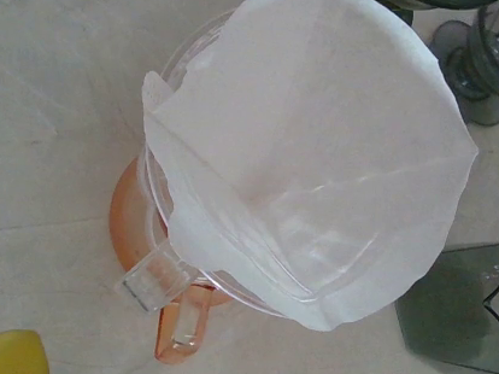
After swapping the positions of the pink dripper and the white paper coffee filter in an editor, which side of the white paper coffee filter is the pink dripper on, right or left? Right.
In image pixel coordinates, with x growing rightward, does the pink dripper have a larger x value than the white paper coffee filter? No.
